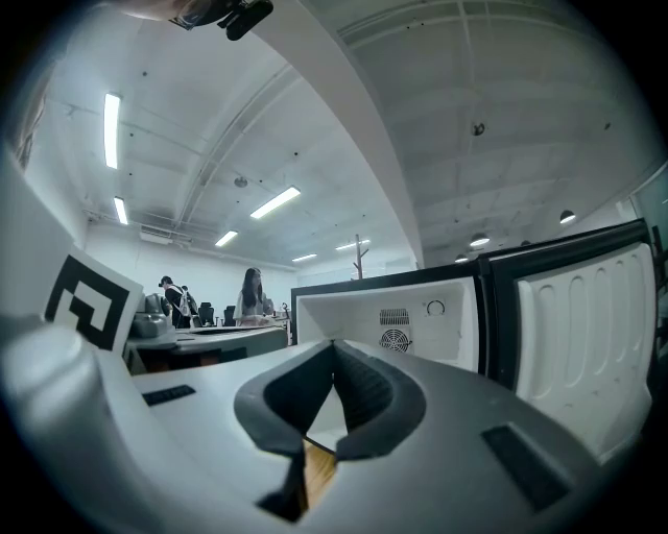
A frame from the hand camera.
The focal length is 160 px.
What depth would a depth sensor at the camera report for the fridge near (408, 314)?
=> 0.41 m.
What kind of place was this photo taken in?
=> An indoor office or workshop-like room
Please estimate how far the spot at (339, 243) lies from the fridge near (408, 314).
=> 5.44 m.
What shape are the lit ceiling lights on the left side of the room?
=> Long, thin rectangles
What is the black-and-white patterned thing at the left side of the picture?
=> It is a square printed marker with a blocky black-and-white pattern.
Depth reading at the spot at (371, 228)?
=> 5.26 m.
